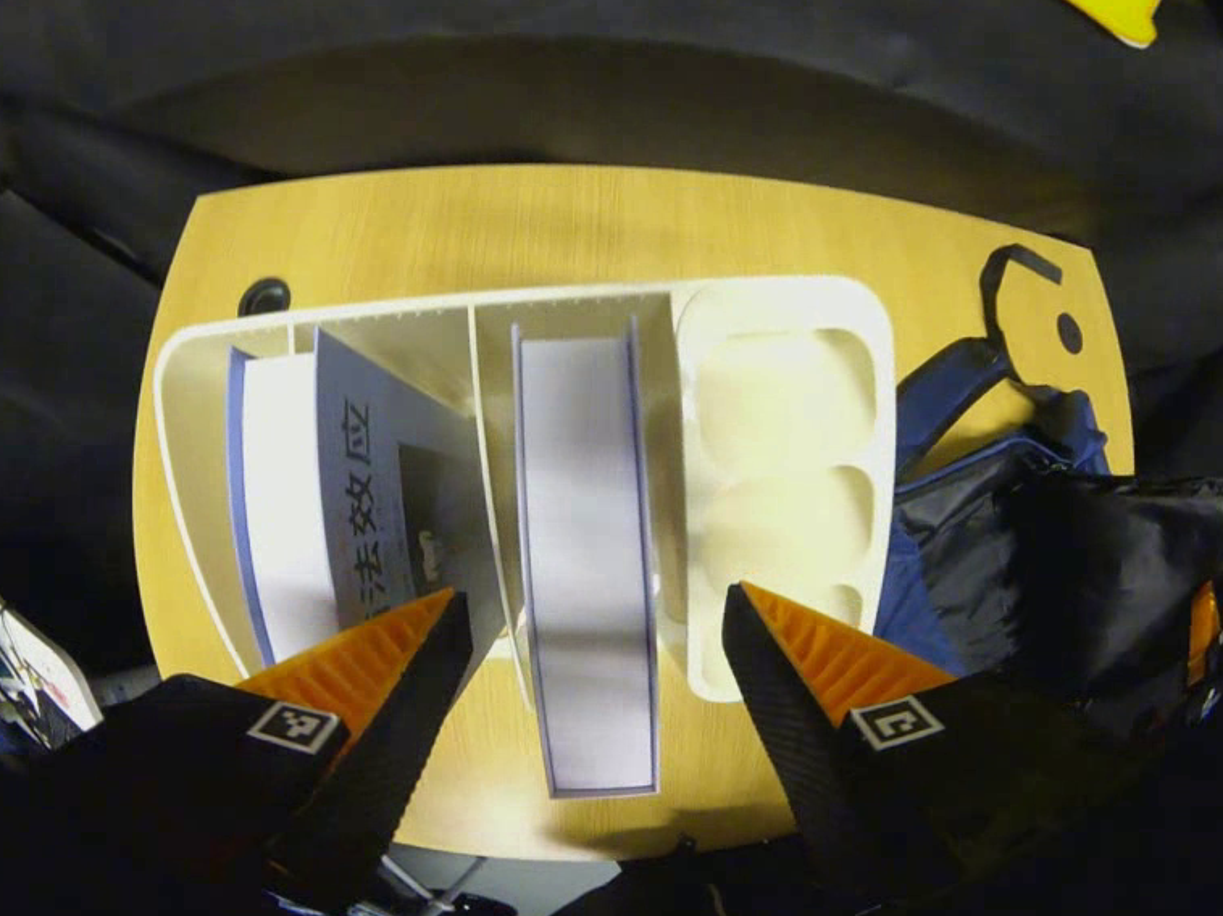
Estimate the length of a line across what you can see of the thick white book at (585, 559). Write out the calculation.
Real size ≈ 3.3 cm
Opposite edges: (522, 562), (651, 556)
Size in the image = sqrt((651 - 522)^2 + (562 - 556)^2) = 129 px
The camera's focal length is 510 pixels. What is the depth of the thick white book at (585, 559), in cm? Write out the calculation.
Depth = focal length * real size / size in the image = 510 * 3.3 / 129 = 13.0 cm
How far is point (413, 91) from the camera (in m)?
0.300
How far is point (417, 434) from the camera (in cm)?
20.1
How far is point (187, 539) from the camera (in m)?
0.179
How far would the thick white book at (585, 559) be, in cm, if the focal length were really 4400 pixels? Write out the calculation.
Depth = focal length * real size / size in the image = 4400 * 3.3 / 129 = 112.6 cm
